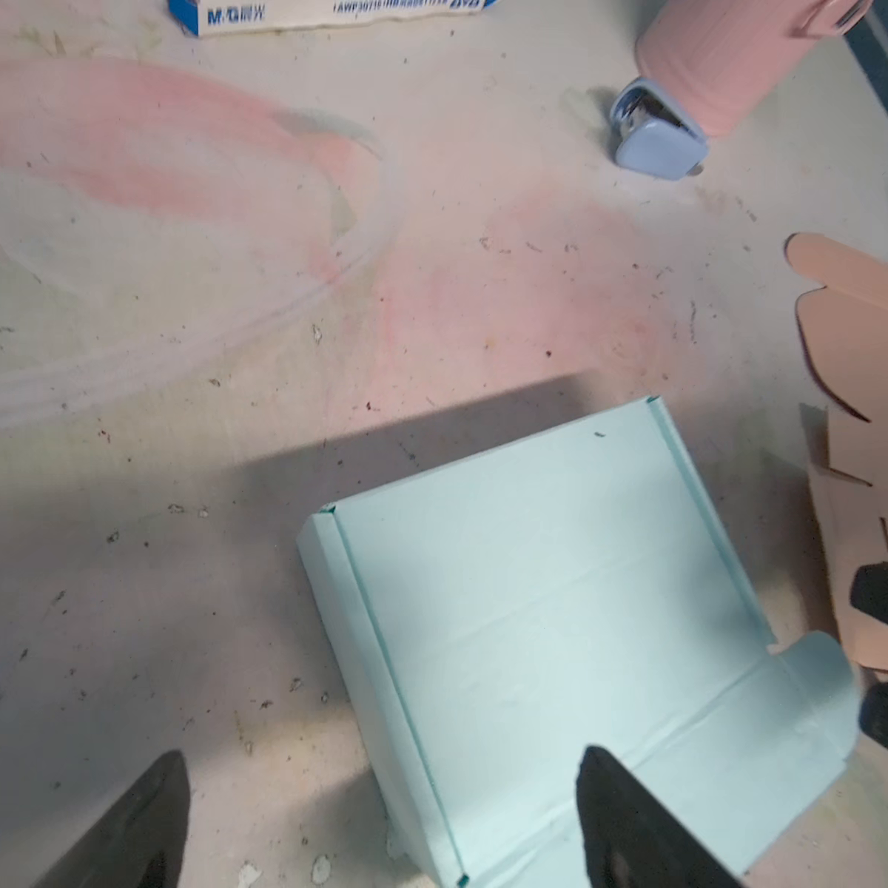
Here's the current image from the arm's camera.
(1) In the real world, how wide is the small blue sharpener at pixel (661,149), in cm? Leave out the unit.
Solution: 6.4
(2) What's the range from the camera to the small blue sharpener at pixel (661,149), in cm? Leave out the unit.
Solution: 30.4
